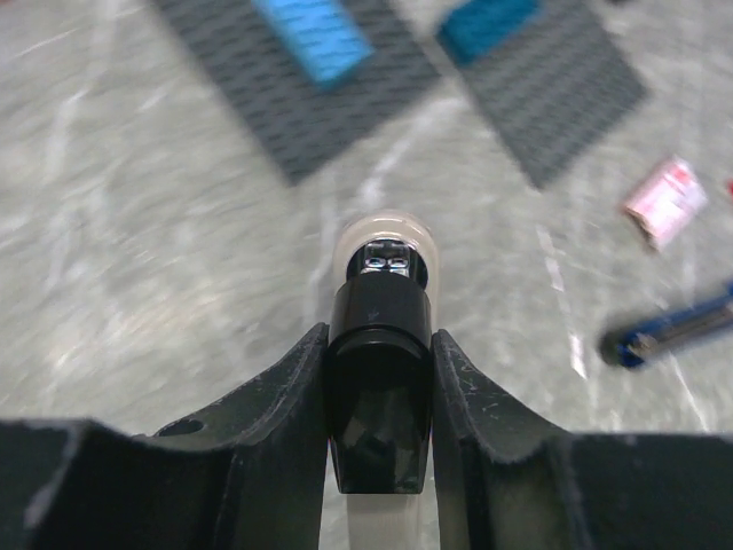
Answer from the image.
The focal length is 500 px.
- Please determine whether point 299,500 is closer to the camera than point 573,248.
- Yes.
- Please determine whether point 371,331 is closer to the camera than point 639,159.
- Yes.
- Please determine whether point 436,79 is closer to the camera than point 466,416.
- No.
- Point 466,416 and point 436,79: distance?
- 282 mm.
- distance from camera to point 607,361?
- 339 mm.
- What is the direct line distance between point 371,331 and point 607,361?
- 285 mm.
- Between point 573,248 and point 639,159, how far is it?
- 96 mm.
